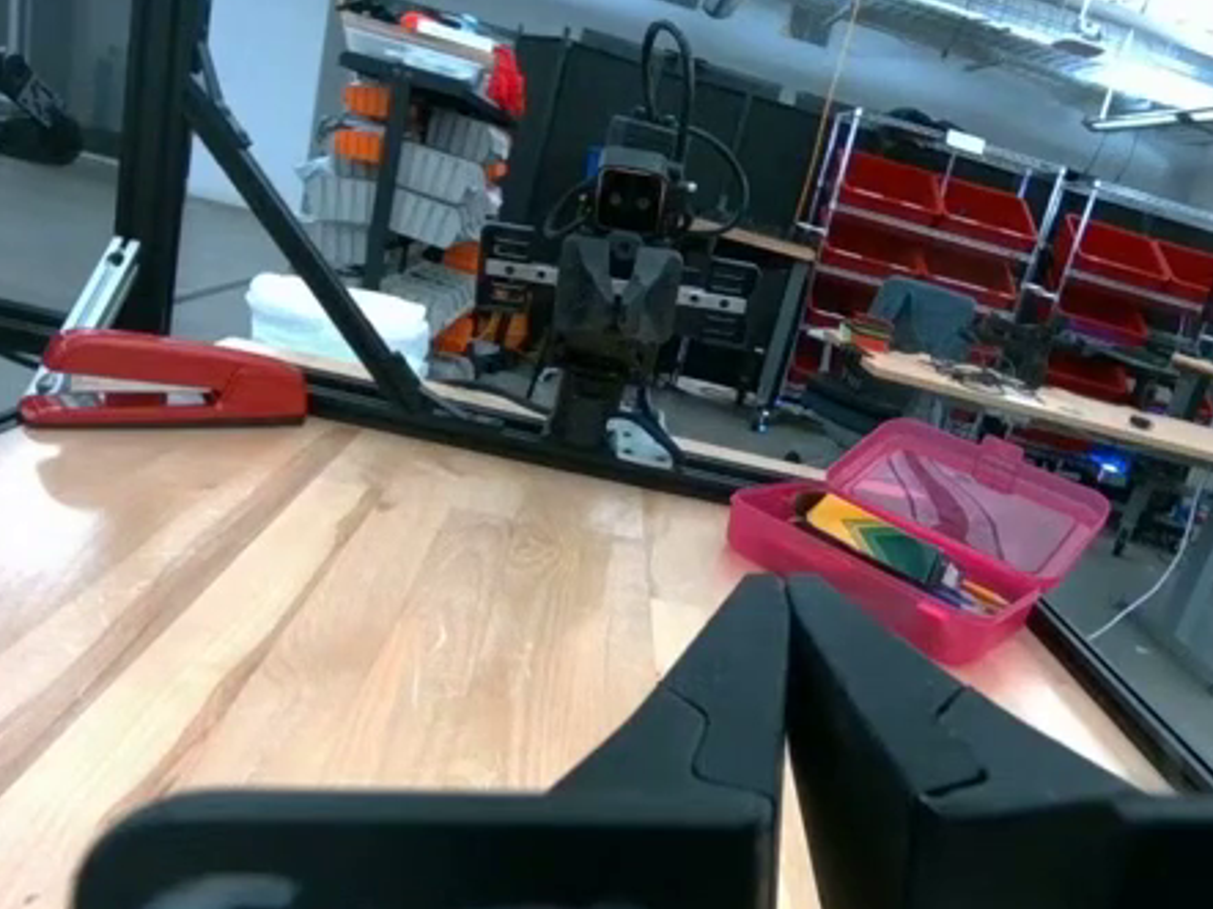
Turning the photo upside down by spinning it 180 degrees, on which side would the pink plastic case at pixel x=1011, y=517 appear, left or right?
Left.

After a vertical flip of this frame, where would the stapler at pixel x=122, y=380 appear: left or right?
Left.

